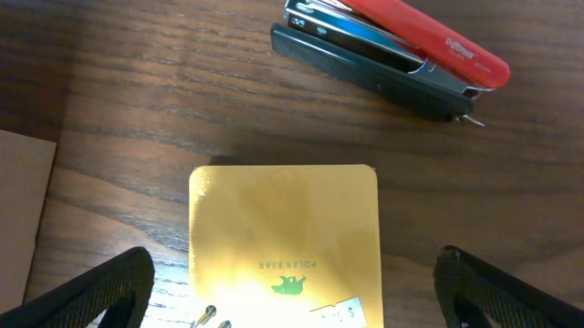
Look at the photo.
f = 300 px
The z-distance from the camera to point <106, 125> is 14 centimetres.
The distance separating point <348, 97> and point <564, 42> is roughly 12 centimetres.
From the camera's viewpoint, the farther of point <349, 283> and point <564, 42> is point <564, 42>.
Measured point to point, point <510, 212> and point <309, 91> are 11 centimetres apart.
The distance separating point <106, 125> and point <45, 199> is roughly 4 centimetres.
